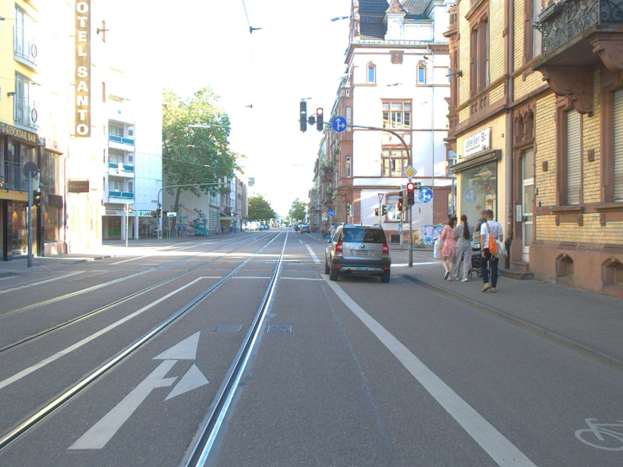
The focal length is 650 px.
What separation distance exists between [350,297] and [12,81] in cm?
1966

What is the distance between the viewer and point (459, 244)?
57.9 feet

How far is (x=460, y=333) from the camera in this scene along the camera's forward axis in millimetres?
9569

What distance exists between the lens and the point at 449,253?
18.0 m

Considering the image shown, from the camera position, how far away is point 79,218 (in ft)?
121

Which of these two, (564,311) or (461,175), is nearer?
(564,311)

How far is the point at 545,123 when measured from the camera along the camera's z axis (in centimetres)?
1614

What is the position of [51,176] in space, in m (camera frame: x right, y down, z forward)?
(-13.02, -2.73, 32.66)

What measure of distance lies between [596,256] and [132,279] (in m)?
11.8

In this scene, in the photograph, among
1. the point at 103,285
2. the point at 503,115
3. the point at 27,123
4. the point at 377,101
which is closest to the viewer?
the point at 103,285

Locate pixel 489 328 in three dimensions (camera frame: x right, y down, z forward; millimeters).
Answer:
(2831, 1434, 10340)

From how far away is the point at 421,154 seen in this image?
191 ft

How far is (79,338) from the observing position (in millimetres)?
8215

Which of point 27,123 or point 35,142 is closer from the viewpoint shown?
point 27,123

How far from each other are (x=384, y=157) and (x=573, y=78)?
166 feet

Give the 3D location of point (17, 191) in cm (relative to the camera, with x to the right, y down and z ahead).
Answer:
(-1197, -161, 2662)

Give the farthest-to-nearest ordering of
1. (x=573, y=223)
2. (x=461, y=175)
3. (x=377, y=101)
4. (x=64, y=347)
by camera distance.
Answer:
1. (x=377, y=101)
2. (x=461, y=175)
3. (x=573, y=223)
4. (x=64, y=347)

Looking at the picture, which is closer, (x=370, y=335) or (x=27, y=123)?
(x=370, y=335)

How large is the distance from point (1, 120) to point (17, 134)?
1456 mm

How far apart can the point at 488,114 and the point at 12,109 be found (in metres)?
19.2

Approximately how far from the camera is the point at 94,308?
11.2 m

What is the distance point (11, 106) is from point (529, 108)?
20655 millimetres

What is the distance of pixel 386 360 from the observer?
7.31 m
